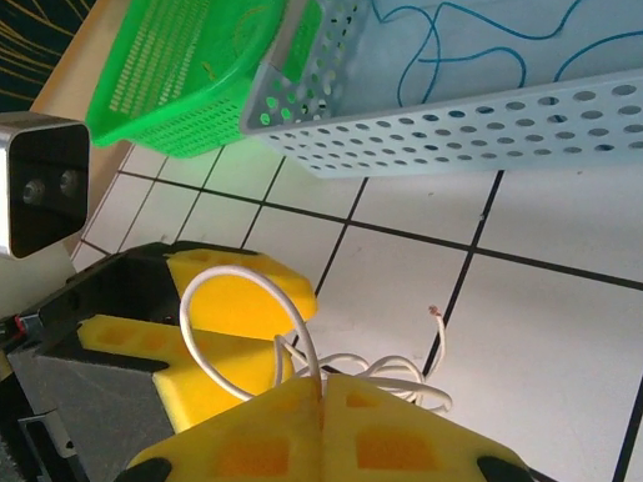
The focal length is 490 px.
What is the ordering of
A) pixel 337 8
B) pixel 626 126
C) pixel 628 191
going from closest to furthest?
pixel 626 126
pixel 628 191
pixel 337 8

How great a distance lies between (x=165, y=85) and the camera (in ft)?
1.892

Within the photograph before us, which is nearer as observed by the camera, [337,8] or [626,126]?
[626,126]

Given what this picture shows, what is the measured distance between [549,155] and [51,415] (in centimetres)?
25.9

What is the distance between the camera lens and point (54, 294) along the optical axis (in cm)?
17.1

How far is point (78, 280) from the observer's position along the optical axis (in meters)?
0.182

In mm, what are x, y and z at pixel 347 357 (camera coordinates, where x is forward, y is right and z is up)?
(310, 16, -73)

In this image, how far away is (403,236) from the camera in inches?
12.97

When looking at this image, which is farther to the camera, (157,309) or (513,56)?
(513,56)

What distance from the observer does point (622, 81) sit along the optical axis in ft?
0.648

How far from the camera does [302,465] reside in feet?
0.208

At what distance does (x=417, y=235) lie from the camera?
323 millimetres

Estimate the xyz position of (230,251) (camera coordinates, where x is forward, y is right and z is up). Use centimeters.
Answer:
(21.6, -4.0, -0.5)

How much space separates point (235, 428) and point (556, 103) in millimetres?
212

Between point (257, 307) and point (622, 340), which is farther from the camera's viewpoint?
point (622, 340)

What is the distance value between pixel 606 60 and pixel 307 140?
18.6cm

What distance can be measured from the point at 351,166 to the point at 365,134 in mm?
57

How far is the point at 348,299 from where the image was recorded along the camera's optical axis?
336mm

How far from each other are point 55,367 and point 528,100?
21.6 cm

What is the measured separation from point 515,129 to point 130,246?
0.428 meters

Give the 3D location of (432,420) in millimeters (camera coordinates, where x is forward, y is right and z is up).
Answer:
(75, 17, -27)

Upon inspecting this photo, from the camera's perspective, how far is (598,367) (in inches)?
9.23

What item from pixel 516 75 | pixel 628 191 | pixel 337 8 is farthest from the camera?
pixel 337 8
